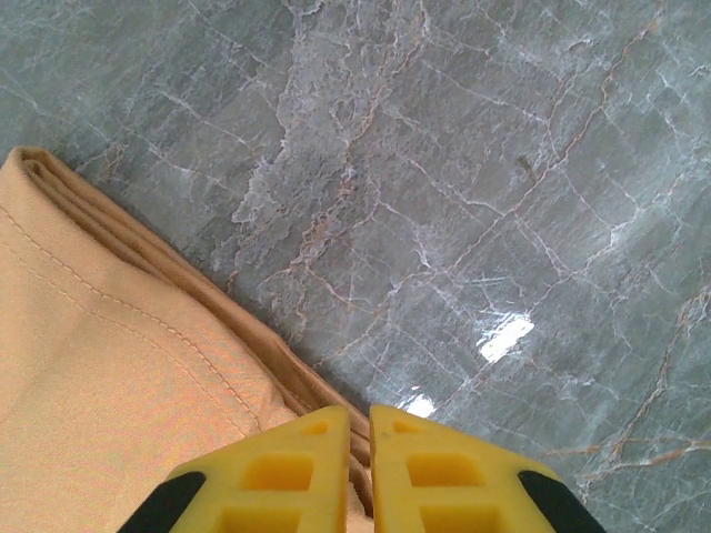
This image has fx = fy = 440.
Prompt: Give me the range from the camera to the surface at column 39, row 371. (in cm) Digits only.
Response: 11.9

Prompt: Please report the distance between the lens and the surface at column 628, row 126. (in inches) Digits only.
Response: 5.3

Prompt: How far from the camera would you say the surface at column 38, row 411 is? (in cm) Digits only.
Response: 12.7

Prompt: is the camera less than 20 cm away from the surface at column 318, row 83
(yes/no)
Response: Yes.

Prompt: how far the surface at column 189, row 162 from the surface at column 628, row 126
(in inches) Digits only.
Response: 5.2

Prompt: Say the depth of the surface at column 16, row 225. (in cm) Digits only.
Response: 10.4

